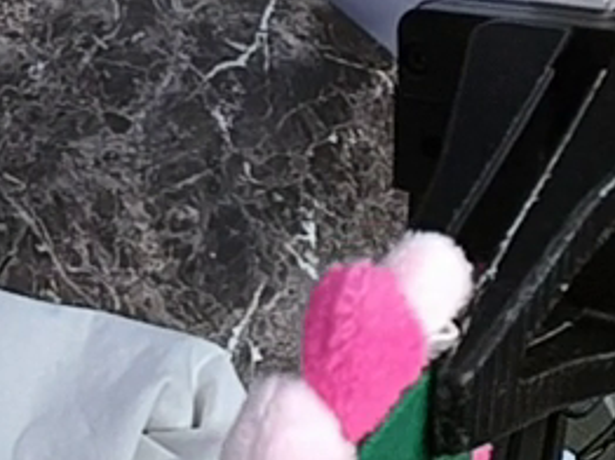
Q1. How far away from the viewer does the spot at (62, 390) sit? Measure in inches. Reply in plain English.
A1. 13.1 inches from the camera.

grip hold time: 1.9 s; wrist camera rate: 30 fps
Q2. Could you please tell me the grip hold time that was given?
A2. 1.9 s

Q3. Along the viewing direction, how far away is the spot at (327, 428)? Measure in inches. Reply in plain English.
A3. 3.3 inches, roughly.

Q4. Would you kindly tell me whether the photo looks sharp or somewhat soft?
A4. The photo looks somewhat soft and blurry, with little fine detail.

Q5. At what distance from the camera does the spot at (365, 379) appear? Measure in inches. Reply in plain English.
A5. Approximately 3.4 inches.

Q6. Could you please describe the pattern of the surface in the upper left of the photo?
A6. It is a dark, marble-like surface with pale veins running through it.

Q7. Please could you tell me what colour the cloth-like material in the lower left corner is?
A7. It is a pale, whitish grey-blue.

